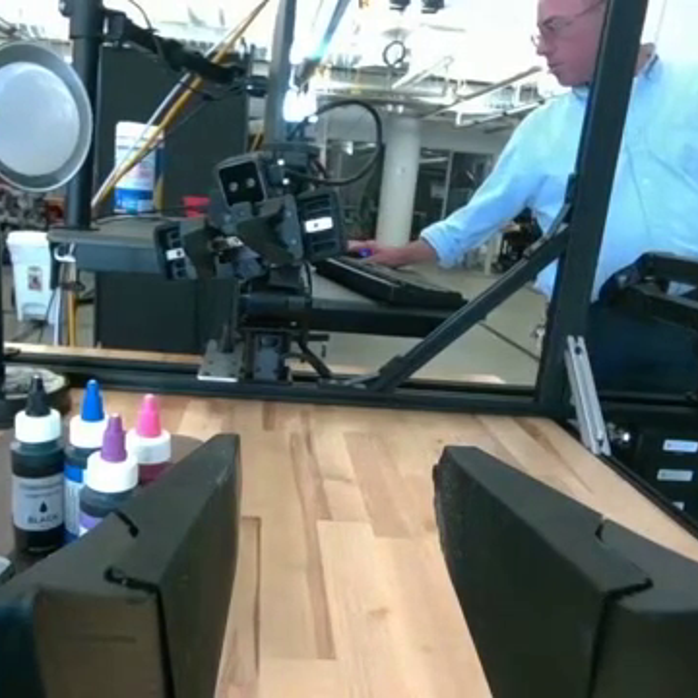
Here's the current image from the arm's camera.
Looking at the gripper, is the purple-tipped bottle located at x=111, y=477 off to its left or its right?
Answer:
left
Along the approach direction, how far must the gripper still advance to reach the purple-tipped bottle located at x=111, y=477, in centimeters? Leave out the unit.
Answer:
19.1
